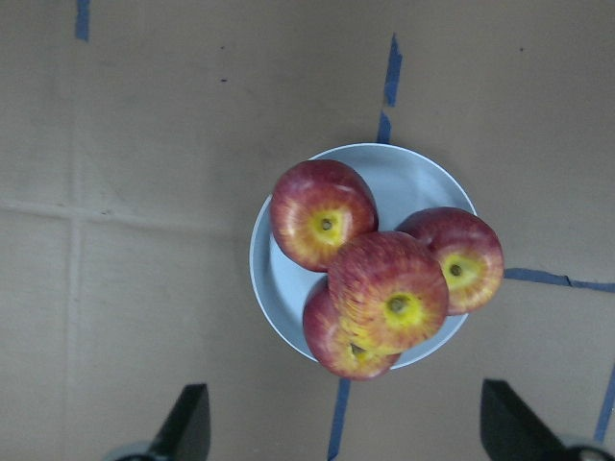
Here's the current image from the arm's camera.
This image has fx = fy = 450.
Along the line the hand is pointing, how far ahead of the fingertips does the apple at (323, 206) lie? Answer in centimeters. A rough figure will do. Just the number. 13
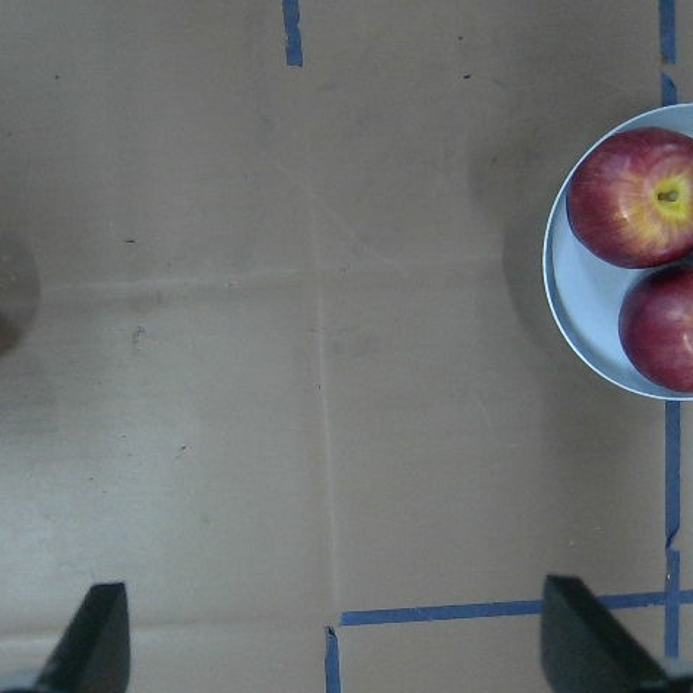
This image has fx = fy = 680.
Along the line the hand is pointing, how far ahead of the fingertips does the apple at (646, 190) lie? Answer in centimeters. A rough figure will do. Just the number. 22
